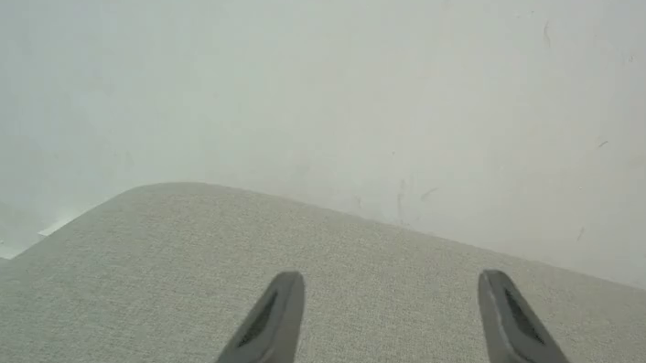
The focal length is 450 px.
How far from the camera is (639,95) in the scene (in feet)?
1.64

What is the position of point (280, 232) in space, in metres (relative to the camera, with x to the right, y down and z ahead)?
(-0.039, 0.049, 0.439)

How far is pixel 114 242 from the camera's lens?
0.41 m

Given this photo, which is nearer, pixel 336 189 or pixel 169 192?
pixel 169 192

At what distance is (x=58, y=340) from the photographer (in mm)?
295

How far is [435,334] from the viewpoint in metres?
0.31

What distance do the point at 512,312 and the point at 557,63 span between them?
0.52 metres

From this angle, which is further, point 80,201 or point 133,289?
point 80,201

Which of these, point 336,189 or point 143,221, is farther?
point 336,189

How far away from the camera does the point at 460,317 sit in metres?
0.33

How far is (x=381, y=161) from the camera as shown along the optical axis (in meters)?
0.63

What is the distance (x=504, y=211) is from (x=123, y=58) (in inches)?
21.85

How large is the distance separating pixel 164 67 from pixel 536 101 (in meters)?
0.49

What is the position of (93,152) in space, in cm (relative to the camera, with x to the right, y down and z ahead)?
(-33.7, -4.1, 74.7)

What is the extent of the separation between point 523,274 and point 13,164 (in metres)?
0.78

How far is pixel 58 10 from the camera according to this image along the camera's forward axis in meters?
0.66

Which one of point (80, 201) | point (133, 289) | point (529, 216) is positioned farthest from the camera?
point (80, 201)

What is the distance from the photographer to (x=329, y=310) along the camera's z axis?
1.080ft

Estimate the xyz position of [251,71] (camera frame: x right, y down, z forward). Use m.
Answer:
(-0.091, -0.142, 0.627)

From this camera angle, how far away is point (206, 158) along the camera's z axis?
70.2 cm

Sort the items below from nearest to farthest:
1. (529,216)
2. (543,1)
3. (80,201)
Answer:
(543,1) → (529,216) → (80,201)

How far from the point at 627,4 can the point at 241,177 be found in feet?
1.80

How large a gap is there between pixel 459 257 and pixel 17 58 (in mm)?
659
